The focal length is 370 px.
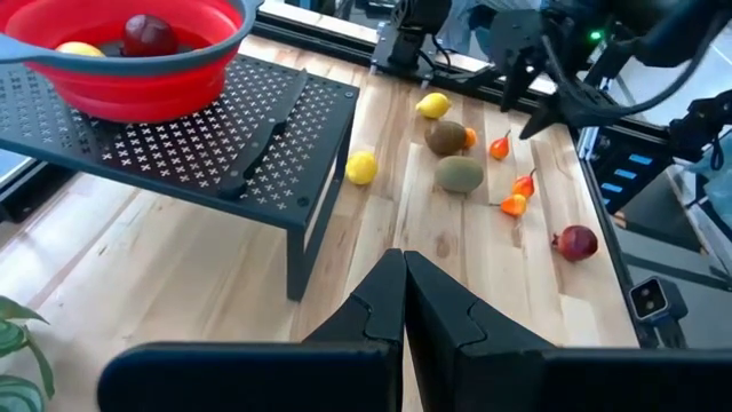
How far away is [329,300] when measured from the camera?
39.9 cm

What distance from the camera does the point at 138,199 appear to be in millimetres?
431

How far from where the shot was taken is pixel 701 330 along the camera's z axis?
1.65 metres

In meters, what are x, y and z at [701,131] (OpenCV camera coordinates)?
(0.667, -0.156, 0.733)

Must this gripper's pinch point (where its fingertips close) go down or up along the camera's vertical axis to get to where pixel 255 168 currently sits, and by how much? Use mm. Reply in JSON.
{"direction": "up", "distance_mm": 53}

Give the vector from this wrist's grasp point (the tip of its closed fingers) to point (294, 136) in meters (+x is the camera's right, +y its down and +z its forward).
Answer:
(-0.081, -0.088, 0.245)

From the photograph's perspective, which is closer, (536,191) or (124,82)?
(124,82)

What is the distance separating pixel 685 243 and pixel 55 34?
2.67 m

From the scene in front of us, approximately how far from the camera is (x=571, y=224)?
56.0 centimetres

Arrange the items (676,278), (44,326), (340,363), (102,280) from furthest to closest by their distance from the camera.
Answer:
(676,278) → (102,280) → (44,326) → (340,363)

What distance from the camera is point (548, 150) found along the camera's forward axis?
0.68m

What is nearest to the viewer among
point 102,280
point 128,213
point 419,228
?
point 102,280

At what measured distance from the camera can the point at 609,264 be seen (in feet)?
1.70

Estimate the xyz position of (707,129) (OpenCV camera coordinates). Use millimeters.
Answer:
(675, -157, 730)

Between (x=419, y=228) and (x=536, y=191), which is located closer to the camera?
(x=419, y=228)

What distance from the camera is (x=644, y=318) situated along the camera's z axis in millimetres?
445

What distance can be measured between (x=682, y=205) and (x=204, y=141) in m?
2.81

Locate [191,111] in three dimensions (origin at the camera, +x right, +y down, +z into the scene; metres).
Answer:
(-0.158, -0.087, 0.330)

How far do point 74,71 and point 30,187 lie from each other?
9.32 inches

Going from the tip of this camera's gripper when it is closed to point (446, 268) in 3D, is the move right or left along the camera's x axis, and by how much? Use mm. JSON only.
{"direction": "right", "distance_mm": 87}

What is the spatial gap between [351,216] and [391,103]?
28.8 cm

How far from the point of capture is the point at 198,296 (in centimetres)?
37.1

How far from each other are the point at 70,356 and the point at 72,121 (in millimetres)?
200

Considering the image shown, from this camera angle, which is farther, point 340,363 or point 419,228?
point 419,228

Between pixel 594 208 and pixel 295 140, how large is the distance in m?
0.51

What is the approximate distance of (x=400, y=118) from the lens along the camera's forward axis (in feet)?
2.13

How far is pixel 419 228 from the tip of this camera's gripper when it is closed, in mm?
387
